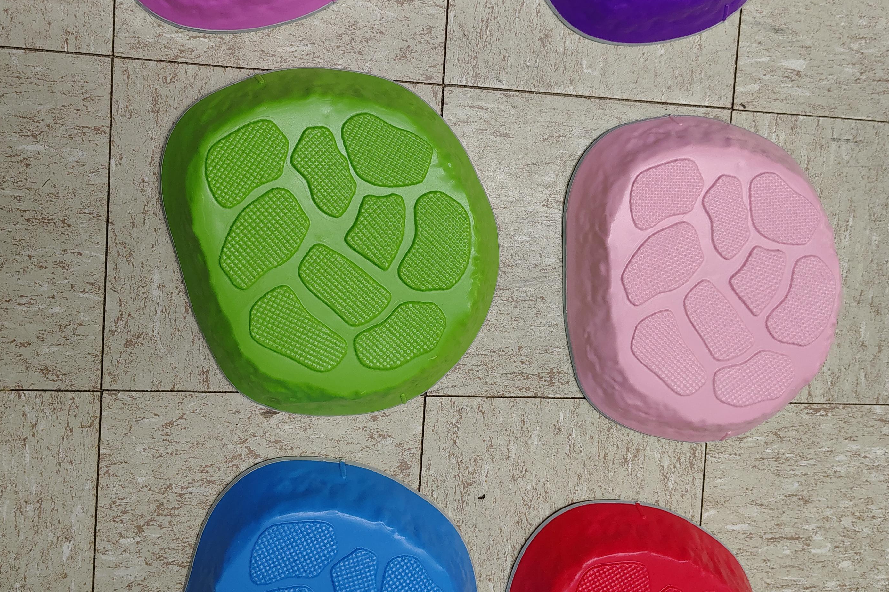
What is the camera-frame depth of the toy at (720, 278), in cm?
91.7
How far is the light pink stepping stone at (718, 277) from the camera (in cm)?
91.7
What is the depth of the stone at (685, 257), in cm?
91.7
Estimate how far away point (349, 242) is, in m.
0.814
